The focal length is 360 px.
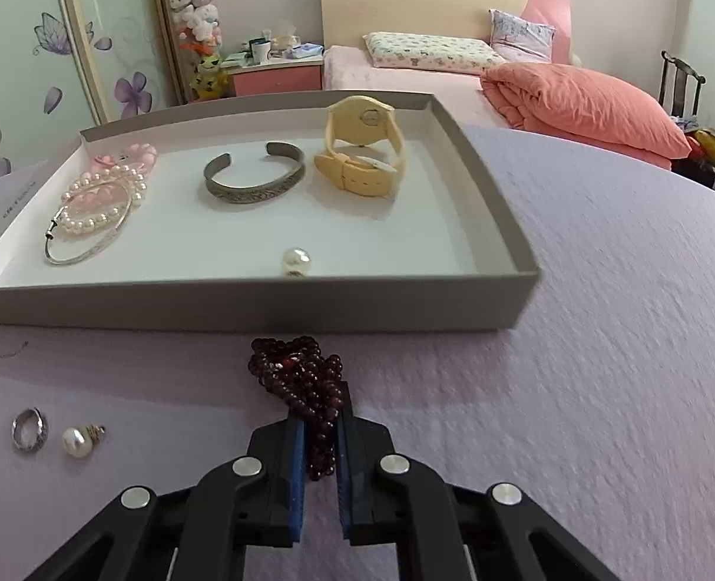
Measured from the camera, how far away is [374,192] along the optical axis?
20.4 cm

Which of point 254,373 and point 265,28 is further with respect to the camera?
point 265,28

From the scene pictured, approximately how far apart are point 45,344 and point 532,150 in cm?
38.0

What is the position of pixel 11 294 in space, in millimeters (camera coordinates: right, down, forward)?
(-168, 0, 117)

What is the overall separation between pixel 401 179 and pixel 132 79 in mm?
1750

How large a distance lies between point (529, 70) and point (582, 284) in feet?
3.70

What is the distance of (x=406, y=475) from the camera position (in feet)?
0.24

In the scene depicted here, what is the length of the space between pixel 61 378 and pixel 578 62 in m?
2.69

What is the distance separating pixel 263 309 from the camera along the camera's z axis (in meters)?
0.13

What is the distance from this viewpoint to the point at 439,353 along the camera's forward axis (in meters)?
0.14

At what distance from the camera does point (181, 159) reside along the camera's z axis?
248 millimetres

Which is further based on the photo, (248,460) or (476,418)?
(476,418)

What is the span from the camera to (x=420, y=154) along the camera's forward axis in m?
0.25

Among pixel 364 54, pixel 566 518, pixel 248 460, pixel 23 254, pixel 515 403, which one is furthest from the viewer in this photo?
pixel 364 54

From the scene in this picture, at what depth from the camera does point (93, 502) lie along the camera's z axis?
0.09 m

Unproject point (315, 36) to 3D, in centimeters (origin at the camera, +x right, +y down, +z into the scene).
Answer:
(-19.5, -142.7, 166.9)

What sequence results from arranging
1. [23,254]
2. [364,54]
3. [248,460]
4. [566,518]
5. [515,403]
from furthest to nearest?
[364,54], [23,254], [515,403], [566,518], [248,460]

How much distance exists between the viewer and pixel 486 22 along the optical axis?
1.55m

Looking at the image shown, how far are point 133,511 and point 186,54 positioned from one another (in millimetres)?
2162

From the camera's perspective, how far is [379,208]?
0.20 m

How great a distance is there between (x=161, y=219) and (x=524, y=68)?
1237 mm

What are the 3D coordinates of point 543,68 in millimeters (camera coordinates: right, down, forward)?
(656, -758, 953)
